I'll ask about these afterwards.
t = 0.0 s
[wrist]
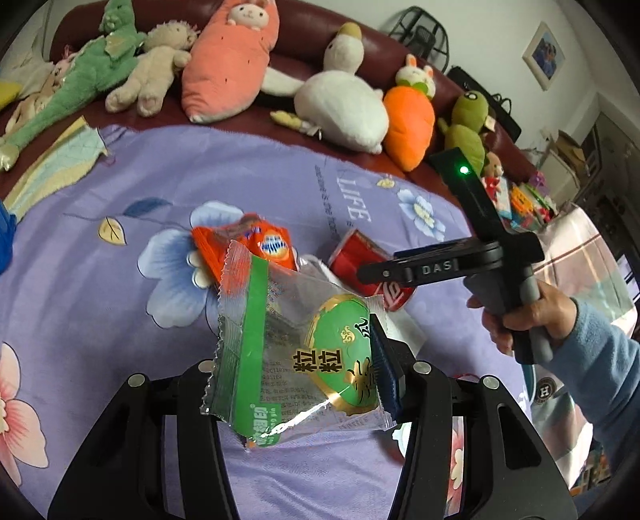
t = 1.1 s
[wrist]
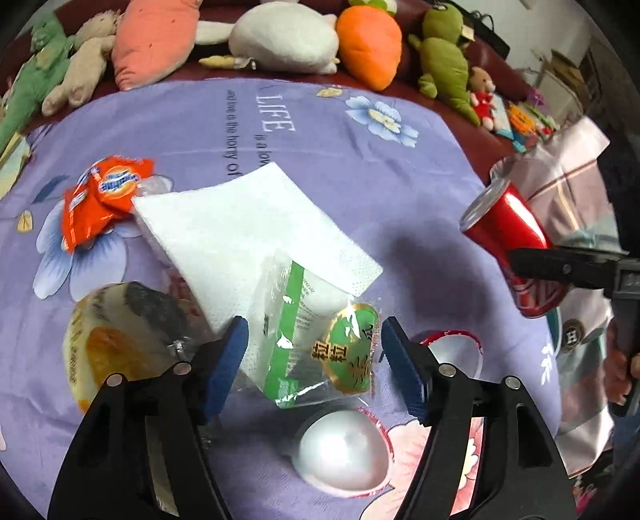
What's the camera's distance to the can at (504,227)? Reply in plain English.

The can at (504,227) sits about 11.8 cm away.

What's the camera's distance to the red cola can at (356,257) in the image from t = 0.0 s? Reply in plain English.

The depth is 25.0 cm.

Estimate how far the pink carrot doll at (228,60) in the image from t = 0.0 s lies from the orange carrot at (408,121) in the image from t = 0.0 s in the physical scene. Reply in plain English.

Roughly 64.4 cm in a straight line.

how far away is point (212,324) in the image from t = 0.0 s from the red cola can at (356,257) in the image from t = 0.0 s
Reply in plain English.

roughly 15.5 cm

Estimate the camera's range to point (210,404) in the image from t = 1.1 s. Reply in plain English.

It's roughly 6.3 cm from the lens.

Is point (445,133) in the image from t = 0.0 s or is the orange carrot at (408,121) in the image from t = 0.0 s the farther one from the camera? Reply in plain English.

I think point (445,133) in the image from t = 0.0 s.

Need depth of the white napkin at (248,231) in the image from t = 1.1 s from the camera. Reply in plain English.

The white napkin at (248,231) in the image from t = 1.1 s sits about 15.9 cm away.

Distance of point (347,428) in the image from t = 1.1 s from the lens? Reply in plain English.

Point (347,428) in the image from t = 1.1 s sits about 11.6 cm away.

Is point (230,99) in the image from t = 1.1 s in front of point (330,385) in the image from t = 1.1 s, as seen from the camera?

no

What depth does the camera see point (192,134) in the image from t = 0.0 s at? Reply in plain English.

That's 33.5 cm.

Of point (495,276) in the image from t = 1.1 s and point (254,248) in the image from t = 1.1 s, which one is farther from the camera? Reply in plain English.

point (495,276) in the image from t = 1.1 s

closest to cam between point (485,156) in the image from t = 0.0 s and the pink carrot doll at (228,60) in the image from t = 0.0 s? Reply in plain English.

the pink carrot doll at (228,60) in the image from t = 0.0 s

